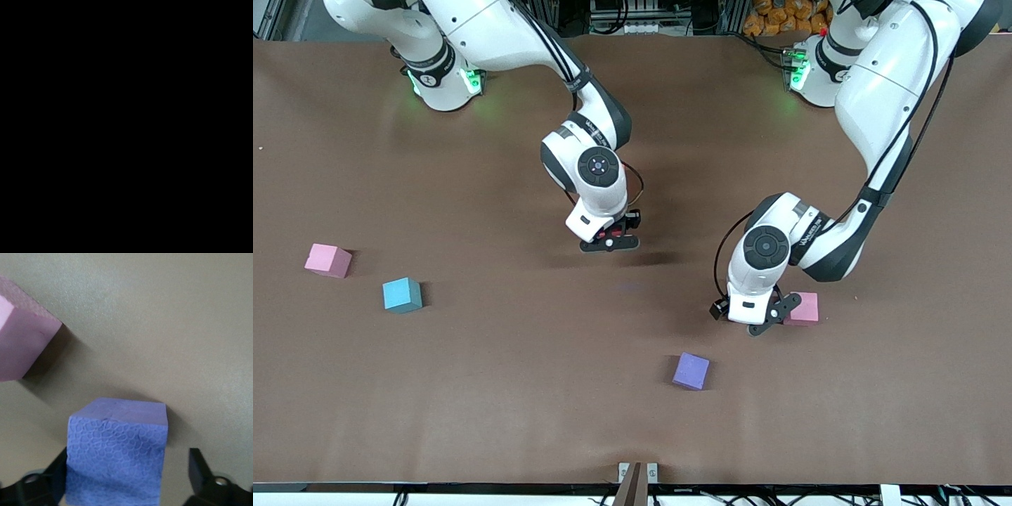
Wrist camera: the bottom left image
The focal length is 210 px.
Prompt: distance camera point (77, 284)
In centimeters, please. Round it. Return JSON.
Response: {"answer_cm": 18}

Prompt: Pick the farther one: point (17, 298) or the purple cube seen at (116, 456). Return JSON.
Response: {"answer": "point (17, 298)"}

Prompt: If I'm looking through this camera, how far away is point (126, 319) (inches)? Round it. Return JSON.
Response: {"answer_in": 7}

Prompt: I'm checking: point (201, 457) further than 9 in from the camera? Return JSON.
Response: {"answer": false}

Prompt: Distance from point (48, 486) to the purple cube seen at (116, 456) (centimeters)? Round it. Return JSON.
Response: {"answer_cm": 4}

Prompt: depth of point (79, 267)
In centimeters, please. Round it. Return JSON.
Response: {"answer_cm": 18}

